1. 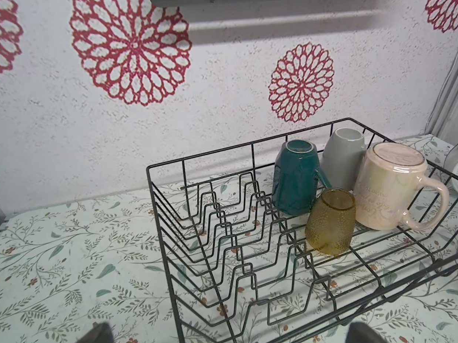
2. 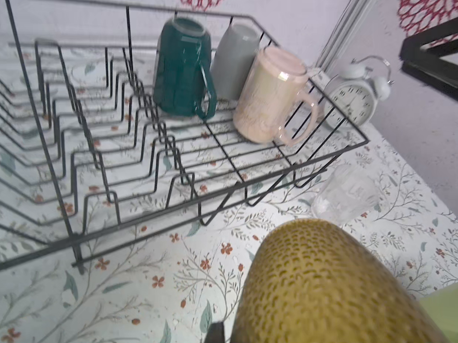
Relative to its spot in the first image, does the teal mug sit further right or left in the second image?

left

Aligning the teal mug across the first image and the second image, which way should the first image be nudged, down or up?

up

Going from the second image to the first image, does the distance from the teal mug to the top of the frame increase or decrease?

increase

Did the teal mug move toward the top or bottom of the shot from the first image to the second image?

top

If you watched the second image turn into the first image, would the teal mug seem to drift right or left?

right

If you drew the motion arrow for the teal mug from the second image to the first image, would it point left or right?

right

